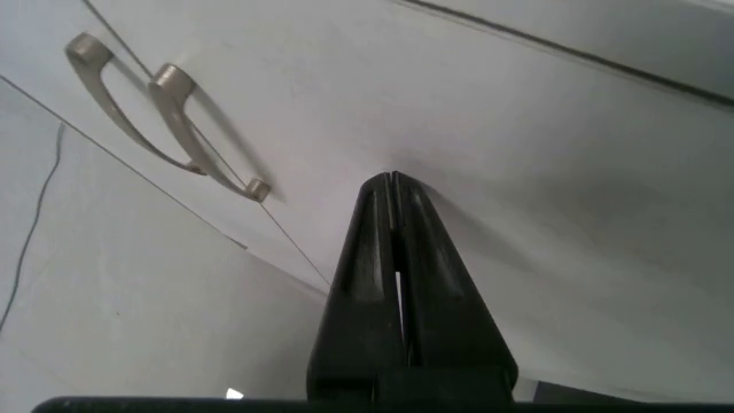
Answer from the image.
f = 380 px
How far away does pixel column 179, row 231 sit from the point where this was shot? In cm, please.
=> 87.2
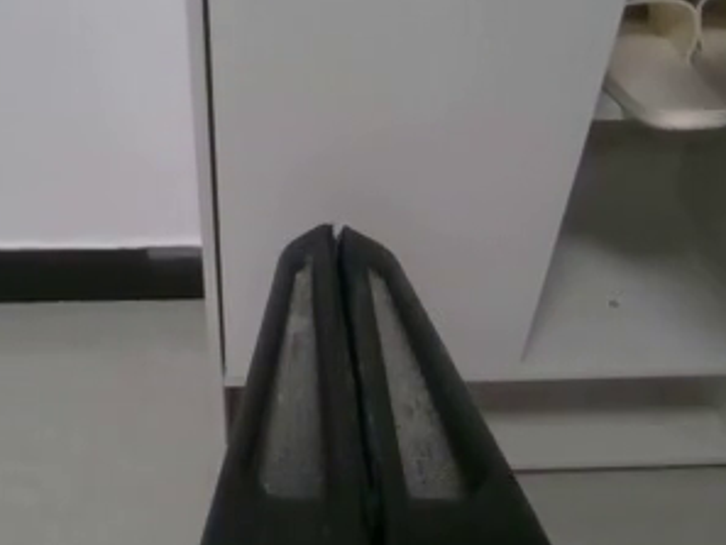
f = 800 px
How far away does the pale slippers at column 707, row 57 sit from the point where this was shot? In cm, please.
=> 59.0
